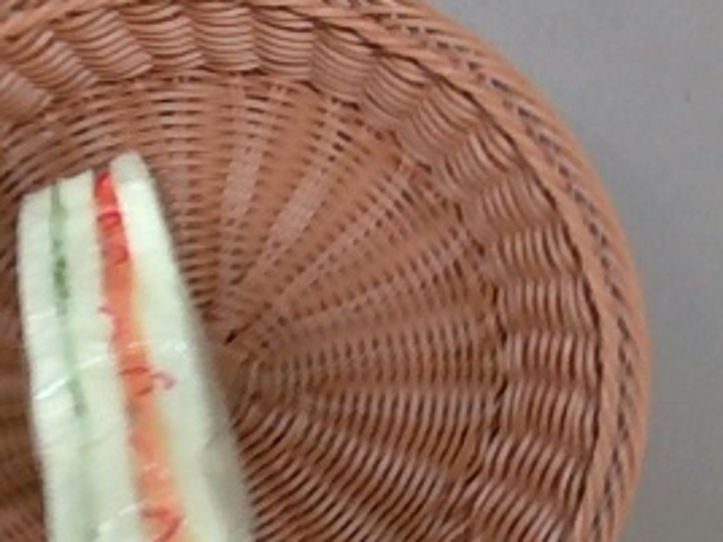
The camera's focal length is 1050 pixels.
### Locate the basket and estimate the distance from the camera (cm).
(465, 149), 35.6 cm

